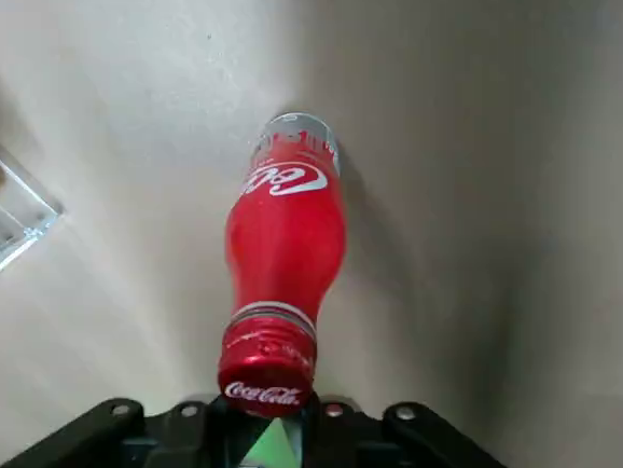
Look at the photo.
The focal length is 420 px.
Relative to the camera, the spot at (348, 133) sits at a depth of 26 centimetres.
Relative to the camera, the spot at (312, 376) sits at a depth of 12 centimetres.
Relative to the camera, the spot at (167, 28) sits at a depth of 23 centimetres.
Relative to the camera, the spot at (355, 179) sits at a depth of 28 centimetres.
Relative to the camera, the spot at (438, 303) sits at a depth of 34 centimetres.
Relative to the camera, the spot at (423, 331) sits at a depth of 36 centimetres.
The real-world distance between the spot at (438, 303) and the spot at (167, 28) is approximately 27 centimetres.
The camera depth at the spot at (385, 193) is 29 centimetres.
